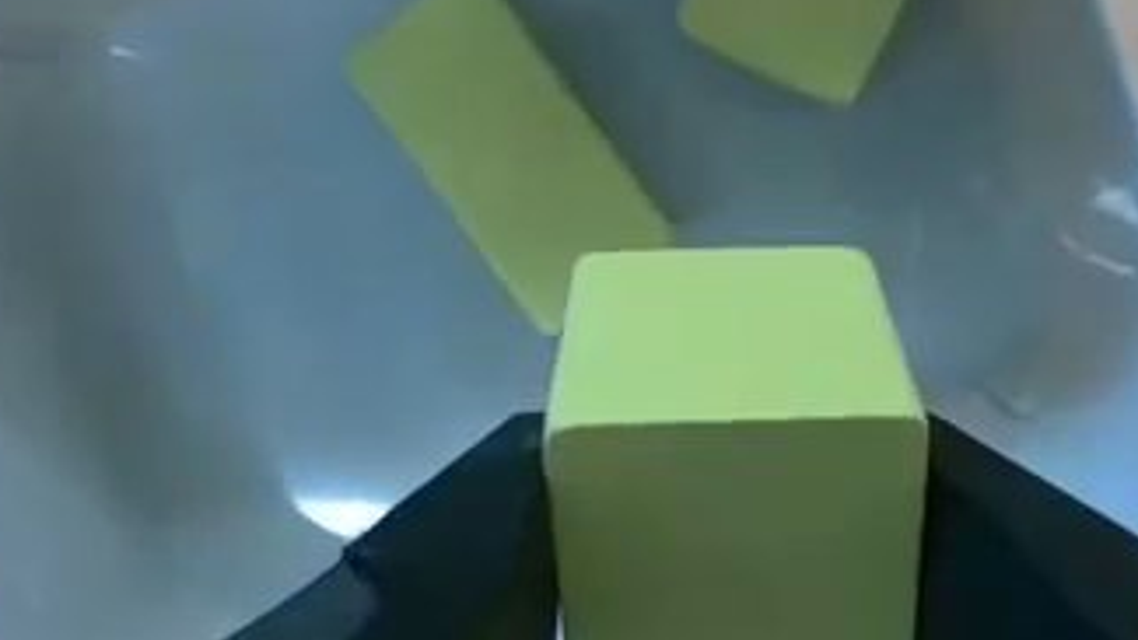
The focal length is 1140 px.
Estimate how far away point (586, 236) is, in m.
0.193
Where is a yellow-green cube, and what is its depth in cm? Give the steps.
Location: (460, 85)
Edge pixels: (443, 197), (575, 98)
Span in pixels = √((575 - 443)² + (197 - 98)²) = 165 px
Real span ≈ 2.8 cm
Depth = focal length × real span / span in pixels = 1140 × 2.8 / 165 = 19.3 cm
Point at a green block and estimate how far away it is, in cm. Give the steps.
Location: (733, 435)
Edge pixels: (547, 475), (926, 475)
Span in pixels = 926 - 547 = 379 px
Real span ≈ 3.0 cm
Depth = focal length × real span / span in pixels = 1140 × 3.0 / 379 = 9.0 cm
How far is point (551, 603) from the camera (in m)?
0.094
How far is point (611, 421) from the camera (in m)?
0.087
